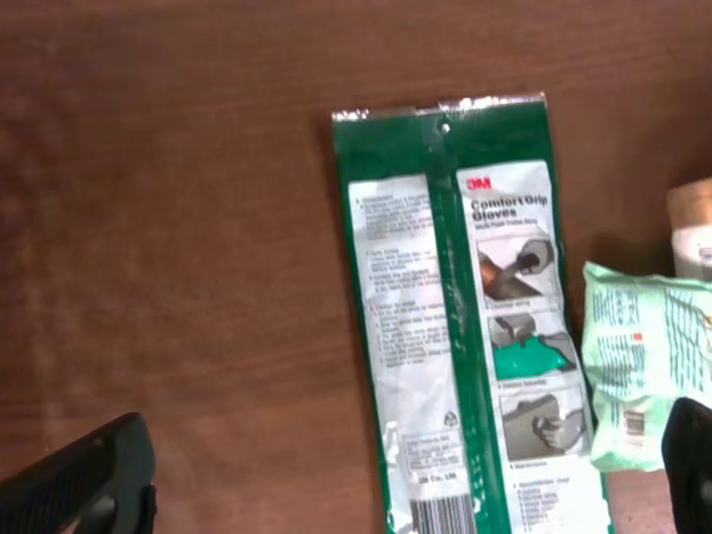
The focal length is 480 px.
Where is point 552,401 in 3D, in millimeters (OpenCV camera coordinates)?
(119, 81, 281)

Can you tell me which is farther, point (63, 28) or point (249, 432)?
point (63, 28)

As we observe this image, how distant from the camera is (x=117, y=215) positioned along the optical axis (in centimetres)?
33.1

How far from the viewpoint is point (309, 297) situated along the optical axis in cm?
31.7

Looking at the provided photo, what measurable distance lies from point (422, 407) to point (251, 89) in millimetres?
238

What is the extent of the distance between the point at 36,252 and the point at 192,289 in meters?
0.11

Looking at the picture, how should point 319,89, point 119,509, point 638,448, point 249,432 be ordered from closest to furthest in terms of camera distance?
point 119,509 < point 638,448 < point 249,432 < point 319,89

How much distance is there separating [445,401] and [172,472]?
0.18 metres

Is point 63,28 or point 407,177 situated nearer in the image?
point 407,177

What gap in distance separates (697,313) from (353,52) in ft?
0.90

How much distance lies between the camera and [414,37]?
1.089 feet

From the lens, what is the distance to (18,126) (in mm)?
343

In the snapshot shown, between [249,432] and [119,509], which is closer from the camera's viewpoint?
[119,509]

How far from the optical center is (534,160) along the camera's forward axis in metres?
0.31

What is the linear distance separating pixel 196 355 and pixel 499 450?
0.649 feet

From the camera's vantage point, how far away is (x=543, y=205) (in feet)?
0.98

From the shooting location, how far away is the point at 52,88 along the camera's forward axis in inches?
13.55

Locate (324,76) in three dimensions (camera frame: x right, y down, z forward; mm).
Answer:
(-21, -131, 333)

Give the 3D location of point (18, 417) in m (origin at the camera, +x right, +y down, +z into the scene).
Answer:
(-0.211, 0.095, 0.320)

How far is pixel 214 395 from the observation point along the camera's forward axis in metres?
0.31

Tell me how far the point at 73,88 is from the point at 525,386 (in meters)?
0.36

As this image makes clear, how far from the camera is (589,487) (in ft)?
0.91

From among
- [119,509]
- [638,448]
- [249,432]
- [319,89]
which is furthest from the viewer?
[319,89]
